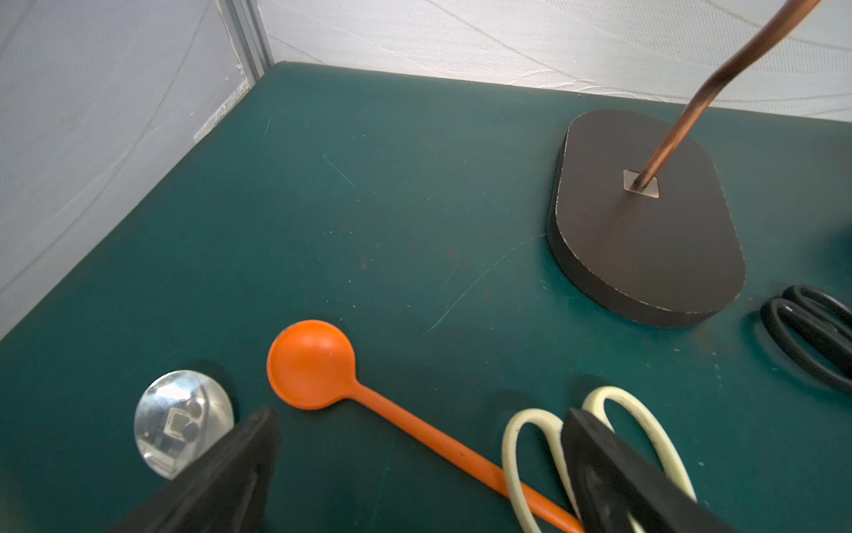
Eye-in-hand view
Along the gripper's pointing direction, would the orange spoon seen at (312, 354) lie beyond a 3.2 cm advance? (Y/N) Y.
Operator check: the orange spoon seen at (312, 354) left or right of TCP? Left.
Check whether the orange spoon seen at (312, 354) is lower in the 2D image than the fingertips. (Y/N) N.
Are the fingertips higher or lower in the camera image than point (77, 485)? Higher.
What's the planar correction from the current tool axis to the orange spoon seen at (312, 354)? Left by 5.7 cm / down by 2.3 cm.
